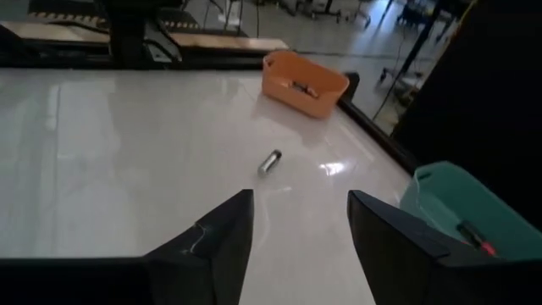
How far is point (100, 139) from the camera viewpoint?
33.7 centimetres

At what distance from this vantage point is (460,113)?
121.8 cm

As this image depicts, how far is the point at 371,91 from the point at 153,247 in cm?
272.5

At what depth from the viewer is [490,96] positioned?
106.1cm

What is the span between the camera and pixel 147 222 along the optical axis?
0.895 ft

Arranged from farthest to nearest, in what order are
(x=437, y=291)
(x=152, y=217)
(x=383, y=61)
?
1. (x=383, y=61)
2. (x=152, y=217)
3. (x=437, y=291)

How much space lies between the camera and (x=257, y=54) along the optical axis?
2.030 ft

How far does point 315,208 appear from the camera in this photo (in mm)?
341

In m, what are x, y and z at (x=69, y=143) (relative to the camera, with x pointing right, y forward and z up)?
(-0.239, 0.321, 0.013)

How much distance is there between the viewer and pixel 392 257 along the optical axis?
7.2 centimetres

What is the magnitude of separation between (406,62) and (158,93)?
10.131ft

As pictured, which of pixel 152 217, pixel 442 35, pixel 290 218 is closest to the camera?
pixel 152 217

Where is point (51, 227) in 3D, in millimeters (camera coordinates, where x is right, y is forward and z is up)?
(-200, 246, -66)

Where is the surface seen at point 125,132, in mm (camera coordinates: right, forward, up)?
(-192, 357, 28)

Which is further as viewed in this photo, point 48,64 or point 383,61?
point 383,61

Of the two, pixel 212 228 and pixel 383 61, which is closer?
pixel 212 228

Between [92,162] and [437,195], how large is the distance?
456 mm

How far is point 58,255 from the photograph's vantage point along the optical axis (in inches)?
9.06

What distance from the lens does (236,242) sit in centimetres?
7.7

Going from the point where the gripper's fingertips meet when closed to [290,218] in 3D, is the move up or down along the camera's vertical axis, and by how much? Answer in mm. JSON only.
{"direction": "down", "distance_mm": 56}

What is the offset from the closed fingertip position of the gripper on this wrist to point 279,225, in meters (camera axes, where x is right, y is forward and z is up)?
(-0.004, 0.200, -0.062)

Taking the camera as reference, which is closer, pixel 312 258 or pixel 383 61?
pixel 312 258

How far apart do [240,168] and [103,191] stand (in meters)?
0.16

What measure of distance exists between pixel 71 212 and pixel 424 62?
4.04 metres

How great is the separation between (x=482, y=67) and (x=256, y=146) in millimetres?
1169

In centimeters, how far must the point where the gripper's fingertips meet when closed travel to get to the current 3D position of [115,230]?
22.5

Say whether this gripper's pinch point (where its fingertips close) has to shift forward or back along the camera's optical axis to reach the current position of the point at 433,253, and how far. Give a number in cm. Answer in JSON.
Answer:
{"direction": "back", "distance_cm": 5.0}
